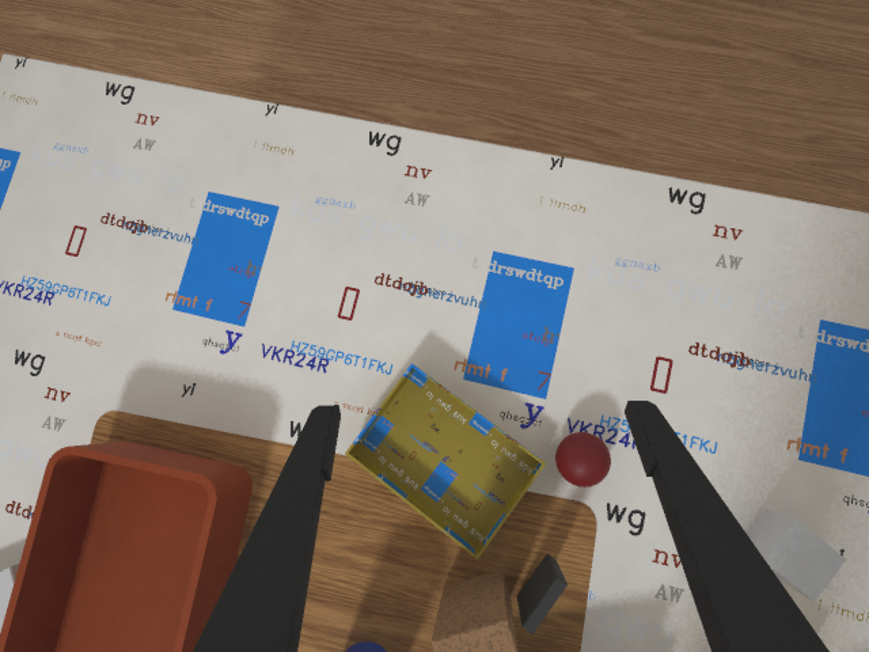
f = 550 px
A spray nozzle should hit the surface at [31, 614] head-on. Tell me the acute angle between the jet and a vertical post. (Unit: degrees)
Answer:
90
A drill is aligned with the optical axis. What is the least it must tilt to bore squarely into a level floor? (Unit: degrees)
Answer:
10
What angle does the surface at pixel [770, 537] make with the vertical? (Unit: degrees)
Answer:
0
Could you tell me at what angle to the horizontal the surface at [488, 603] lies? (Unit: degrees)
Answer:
90
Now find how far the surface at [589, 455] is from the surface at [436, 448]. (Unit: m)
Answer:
0.12
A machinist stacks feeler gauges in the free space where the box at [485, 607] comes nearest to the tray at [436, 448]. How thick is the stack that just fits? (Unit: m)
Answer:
0.02
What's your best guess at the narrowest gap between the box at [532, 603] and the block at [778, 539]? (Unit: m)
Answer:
0.13
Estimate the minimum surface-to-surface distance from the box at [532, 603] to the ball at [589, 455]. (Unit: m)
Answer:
0.06
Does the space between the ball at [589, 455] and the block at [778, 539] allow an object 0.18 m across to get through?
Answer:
no
